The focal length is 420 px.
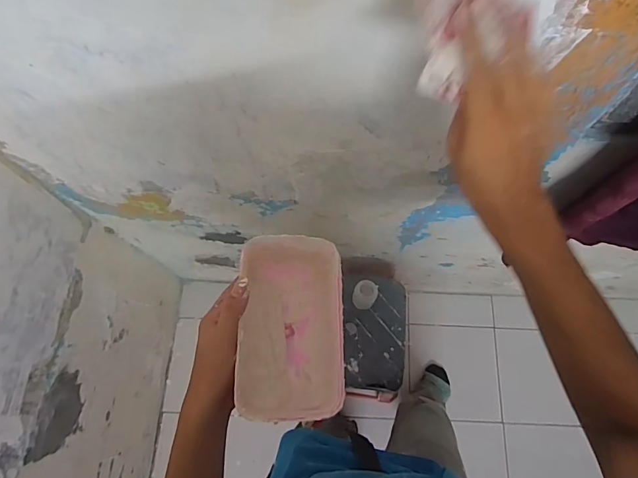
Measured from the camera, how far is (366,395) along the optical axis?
1322 millimetres

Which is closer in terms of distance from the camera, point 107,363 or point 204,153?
point 204,153

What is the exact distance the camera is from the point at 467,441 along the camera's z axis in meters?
1.421

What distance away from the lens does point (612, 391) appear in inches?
13.12

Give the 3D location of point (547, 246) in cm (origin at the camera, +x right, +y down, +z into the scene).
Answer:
(19.6, 0.6, 34.5)

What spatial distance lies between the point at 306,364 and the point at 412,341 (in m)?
1.007

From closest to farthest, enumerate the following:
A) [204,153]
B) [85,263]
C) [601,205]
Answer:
[601,205] < [204,153] < [85,263]

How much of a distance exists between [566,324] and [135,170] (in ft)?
2.209

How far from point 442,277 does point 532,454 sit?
23.22 inches

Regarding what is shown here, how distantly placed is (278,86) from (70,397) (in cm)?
79.6

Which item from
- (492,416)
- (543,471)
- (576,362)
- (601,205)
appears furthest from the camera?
(492,416)

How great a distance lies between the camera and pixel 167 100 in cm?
53.0

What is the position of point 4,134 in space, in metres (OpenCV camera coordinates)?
(-0.469, -0.159, 0.643)

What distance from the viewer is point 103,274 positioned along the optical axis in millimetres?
997

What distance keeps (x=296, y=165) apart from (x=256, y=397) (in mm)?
354

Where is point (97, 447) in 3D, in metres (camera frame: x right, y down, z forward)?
(-0.508, 0.480, 1.011)

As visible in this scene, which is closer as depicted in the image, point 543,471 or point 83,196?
point 83,196

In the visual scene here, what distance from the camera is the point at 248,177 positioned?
2.346ft

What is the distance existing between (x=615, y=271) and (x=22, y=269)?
1.403 meters

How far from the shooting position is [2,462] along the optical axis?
28.56 inches

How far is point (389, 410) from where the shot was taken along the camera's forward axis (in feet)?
4.368

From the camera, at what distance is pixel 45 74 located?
1.654 ft
